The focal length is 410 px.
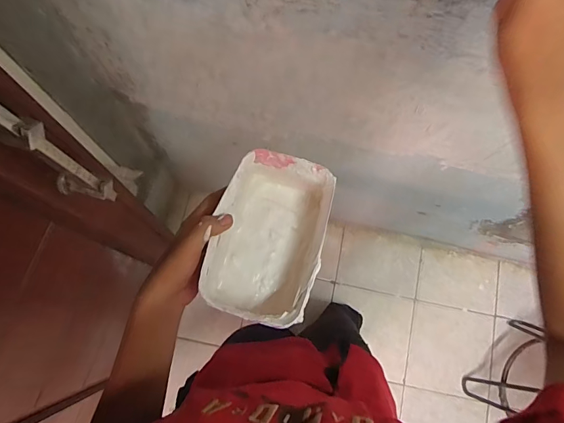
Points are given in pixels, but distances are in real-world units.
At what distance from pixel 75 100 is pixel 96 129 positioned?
0.13 m

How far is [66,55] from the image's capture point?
28.61 inches

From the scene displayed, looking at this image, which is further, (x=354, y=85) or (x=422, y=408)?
(x=422, y=408)

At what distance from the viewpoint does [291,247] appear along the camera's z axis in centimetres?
49.6

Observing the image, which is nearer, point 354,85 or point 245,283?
point 245,283

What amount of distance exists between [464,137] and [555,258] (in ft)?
1.50

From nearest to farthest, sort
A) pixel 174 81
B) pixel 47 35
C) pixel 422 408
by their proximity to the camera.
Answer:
pixel 47 35
pixel 174 81
pixel 422 408

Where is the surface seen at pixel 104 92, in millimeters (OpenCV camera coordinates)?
(-387, -258, 897)

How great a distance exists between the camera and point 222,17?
600 mm

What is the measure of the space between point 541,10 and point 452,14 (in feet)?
0.72

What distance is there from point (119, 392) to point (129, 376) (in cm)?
1.9

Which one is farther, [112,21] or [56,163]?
[112,21]

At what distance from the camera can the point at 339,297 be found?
1477 millimetres

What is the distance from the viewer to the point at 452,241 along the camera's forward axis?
149.7 centimetres

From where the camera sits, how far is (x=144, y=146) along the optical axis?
1181 millimetres

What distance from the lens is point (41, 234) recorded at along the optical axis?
2.068 feet

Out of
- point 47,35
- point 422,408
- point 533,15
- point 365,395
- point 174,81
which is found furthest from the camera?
point 422,408

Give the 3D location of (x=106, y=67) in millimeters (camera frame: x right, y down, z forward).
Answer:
(-343, -281, 803)

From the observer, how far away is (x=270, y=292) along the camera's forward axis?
1.580 feet

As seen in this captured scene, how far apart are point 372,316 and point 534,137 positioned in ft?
3.98

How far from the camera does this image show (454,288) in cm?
152.8

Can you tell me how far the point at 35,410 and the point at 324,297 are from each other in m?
0.92

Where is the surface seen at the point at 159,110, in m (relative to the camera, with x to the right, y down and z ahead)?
(-0.282, -0.232, 0.947)
